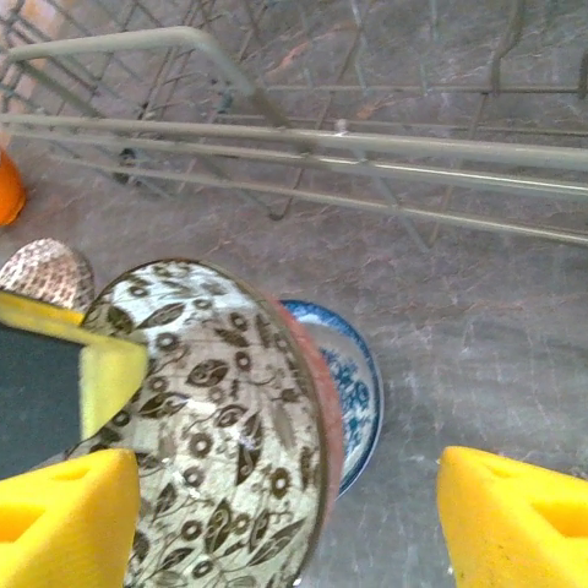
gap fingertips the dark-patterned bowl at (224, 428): 11 cm
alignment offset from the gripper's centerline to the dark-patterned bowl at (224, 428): 3 cm left, then 7 cm down
